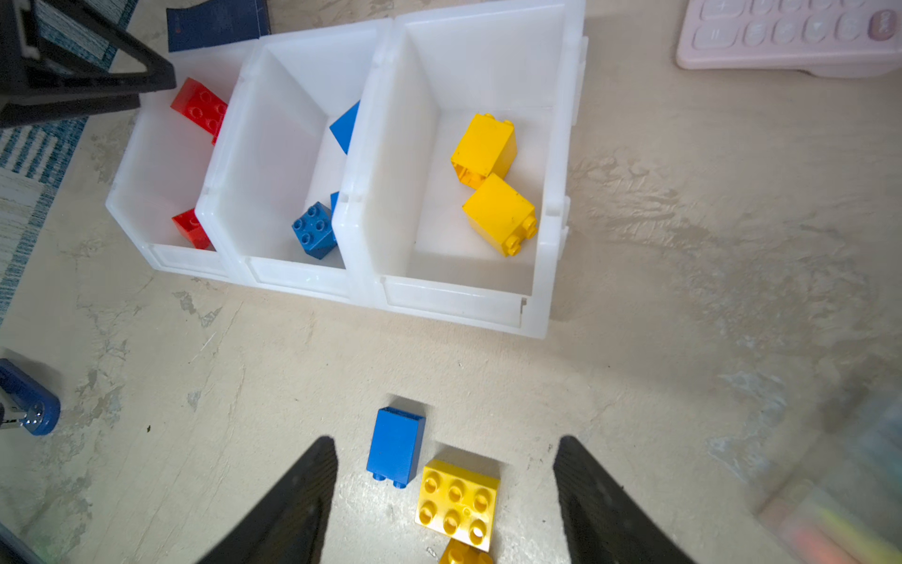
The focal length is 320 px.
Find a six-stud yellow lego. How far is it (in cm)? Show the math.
Location: (455, 508)
Edge pixels: (420, 492), (493, 516)
Span in the image = sqrt((493 - 420)^2 + (516 - 492)^2) = 77 px
Physical span: about 4.7 cm
Depth = focal length * physical span / span in the image = 320 * 4.7 / 77 = 19.5 cm
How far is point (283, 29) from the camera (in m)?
0.379
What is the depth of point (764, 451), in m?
0.174
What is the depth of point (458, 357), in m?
0.234
